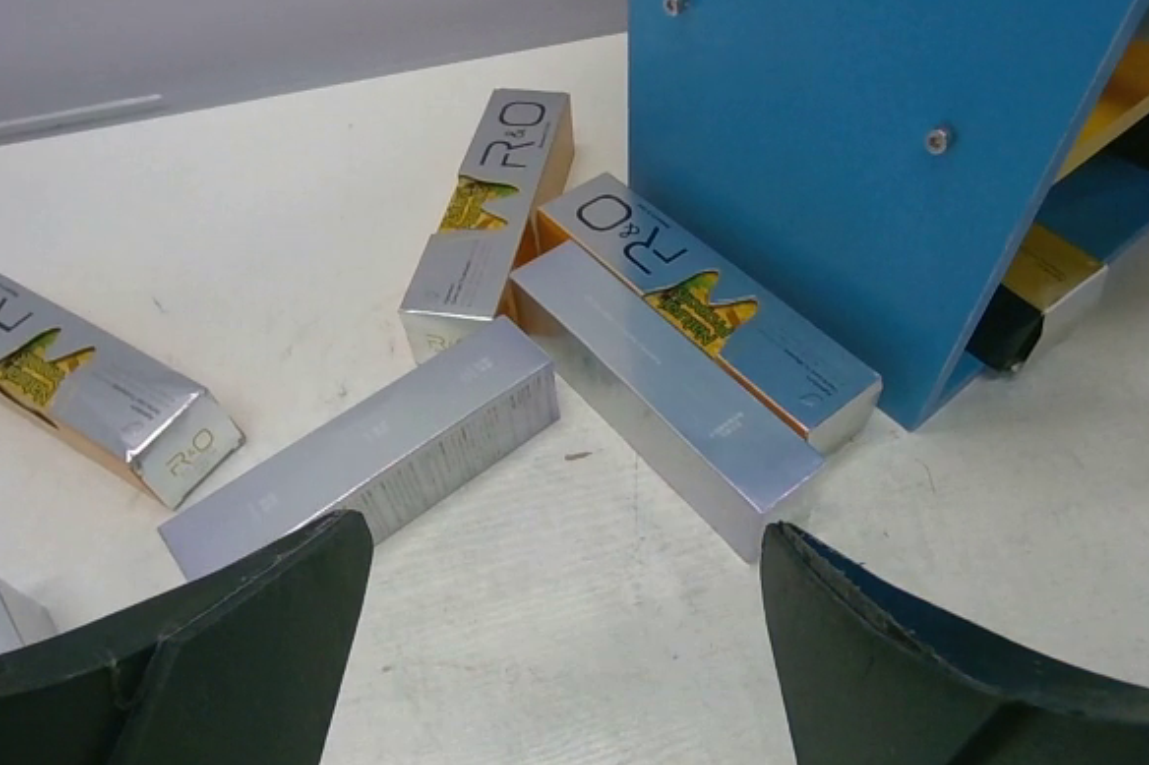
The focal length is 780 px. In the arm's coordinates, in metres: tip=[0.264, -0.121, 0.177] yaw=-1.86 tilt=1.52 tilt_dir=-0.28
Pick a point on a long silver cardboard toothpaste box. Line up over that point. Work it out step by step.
Long silver cardboard toothpaste box: at (406, 447)
Where the gripper would land: (591, 758)
Error right in the image ≈ -0.075 m
Error up in the image ≈ 0.108 m
Image right, in the arm's axes = (cos(yaw), sin(yaw)) = (cos(-1.86), sin(-1.86)) = (-0.285, -0.958)
Image up, in the arm's axes = (-sin(yaw), cos(yaw)) = (0.958, -0.285)
Move = error right × image right + error up × image up = -0.075 × (-0.285, -0.958) + 0.108 × (0.958, -0.285) = (0.125, 0.041) m
Goal = tip + move = (0.264, -0.121) + (0.125, 0.041) = (0.389, -0.080) m
Length of the move = √(0.125² + 0.041²) = 0.132 m
Lined up to begin with (within 0.02 m)? 0.132 ≥ 0.02, so no
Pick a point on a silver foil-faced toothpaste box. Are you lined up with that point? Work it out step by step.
Silver foil-faced toothpaste box: at (126, 410)
Where the gripper would land: (591, 758)
Error right in the image ≈ -0.200 m
Error up in the image ≈ 0.129 m
Image right, in the arm's axes = (cos(yaw), sin(yaw)) = (cos(-1.86), sin(-1.86)) = (-0.285, -0.958)
Image up, in the arm's axes = (-sin(yaw), cos(yaw)) = (0.958, -0.285)
Move = error right × image right + error up × image up = -0.200 × (-0.285, -0.958) + 0.129 × (0.958, -0.285) = (0.181, 0.155) m
Goal = tip + move = (0.264, -0.121) + (0.181, 0.155) = (0.445, 0.034) m
Length of the move = √(0.181² + 0.155²) = 0.238 m
Lined up (within 0.02 m)? 0.238 ≥ 0.02, so no
